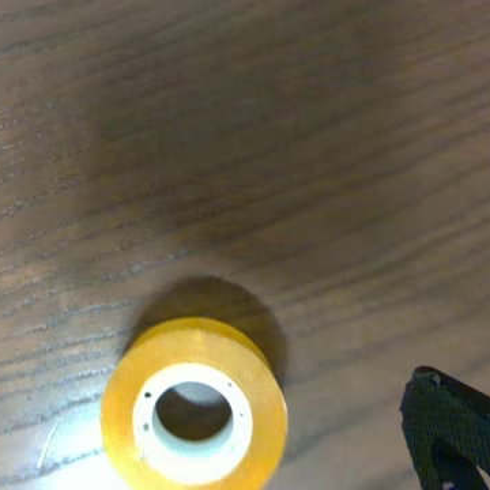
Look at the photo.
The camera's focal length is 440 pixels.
Measured along the approach axis, the fingertips are short of the yellow tape roll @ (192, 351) by 3.2 cm.
